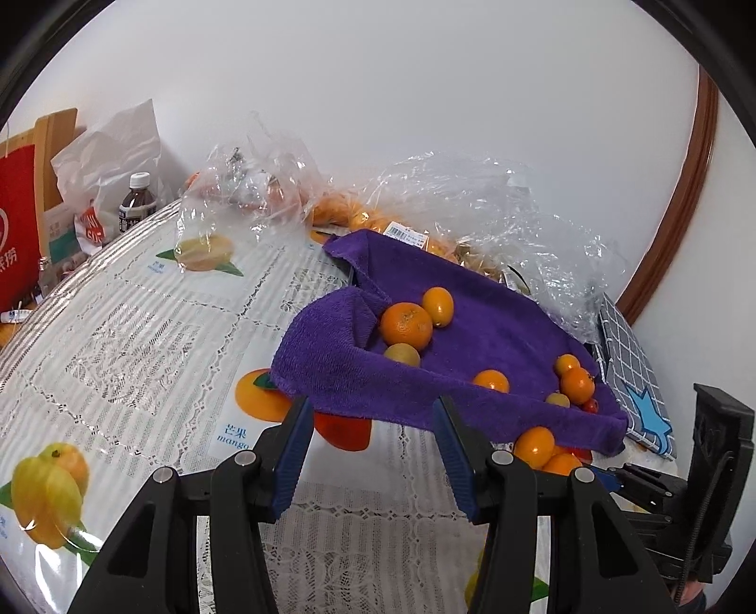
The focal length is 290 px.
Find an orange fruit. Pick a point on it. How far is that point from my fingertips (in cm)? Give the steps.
Where the fingertips would meet: at (372, 403), depth ≈ 13.1 cm
Orange fruit: at (405, 322), depth ≈ 21.5 cm
Forward = object depth − fingertip depth = 21.5 − 13.1 = 8.4 cm
Right of the fingertips ≈ 2.4 cm
Down from the fingertips ≈ -3.8 cm
Total distance = √(forward² + right² + down²) = √(8.4² + 2.4² + (-3.8)²) = 9.5 cm
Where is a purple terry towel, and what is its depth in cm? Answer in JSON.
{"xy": [329, 359], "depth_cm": 16.1}
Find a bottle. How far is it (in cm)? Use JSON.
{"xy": [137, 205], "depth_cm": 26.3}
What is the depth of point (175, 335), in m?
0.160
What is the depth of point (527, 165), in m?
0.413
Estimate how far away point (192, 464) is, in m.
0.109
